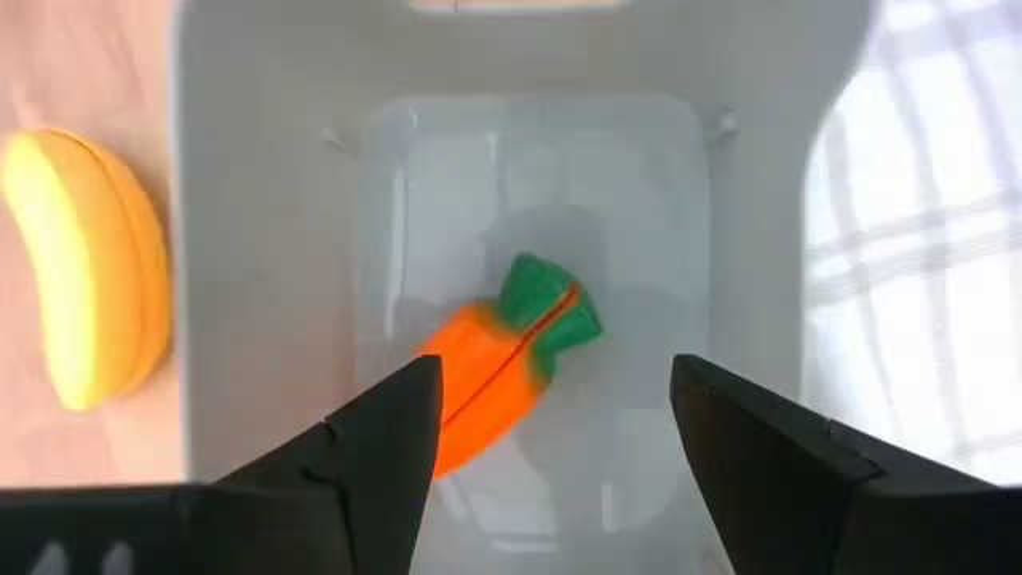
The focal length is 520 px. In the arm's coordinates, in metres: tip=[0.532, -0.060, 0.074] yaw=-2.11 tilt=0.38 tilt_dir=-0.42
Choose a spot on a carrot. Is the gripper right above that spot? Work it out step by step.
Carrot: pixel (510, 366)
Where the gripper would land: (557, 363)
Error right in the image ≈ -0.013 m
Error up in the image ≈ 0.000 m
Image right, in the arm's axes = (cos(yaw), sin(yaw)) = (cos(-2.11), sin(-2.11)) = (-0.513, -0.858)
Image up, in the arm's axes = (-sin(yaw), cos(yaw)) = (0.858, -0.513)
Move = error right · image right + error up · image up = -0.013 · (-0.513, -0.858) + 0.000 · (0.858, -0.513) = (0.007, 0.011) m
New position = tip + move = (0.532, -0.060) + (0.007, 0.011) = (0.539, -0.049) m
Distance to move = √(0.007² + 0.011²) = 0.013 m
Lined up (within 0.02 m)? 0.013 < 0.02, so yes
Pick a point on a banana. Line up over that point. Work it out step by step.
Banana: pixel (88, 262)
Where the gripper would land: (557, 363)
Error right in the image ≈ -0.143 m
Error up in the image ≈ 0.031 m
Image right, in the arm's axes = (cos(yaw), sin(yaw)) = (cos(-2.11), sin(-2.11)) = (-0.513, -0.858)
Image up, in the arm's axes = (-sin(yaw), cos(yaw)) = (0.858, -0.513)
Move = error right · image right + error up · image up = -0.143 · (-0.513, -0.858) + 0.031 · (0.858, -0.513) = (0.100, 0.107) m
New position = tip + move = (0.532, -0.060) + (0.100, 0.107) = (0.632, 0.047) m
Distance to move = √(0.100² + 0.107²) = 0.146 m
Lined up to begin with (within 0.02 m)? 0.146 ≥ 0.02, so no
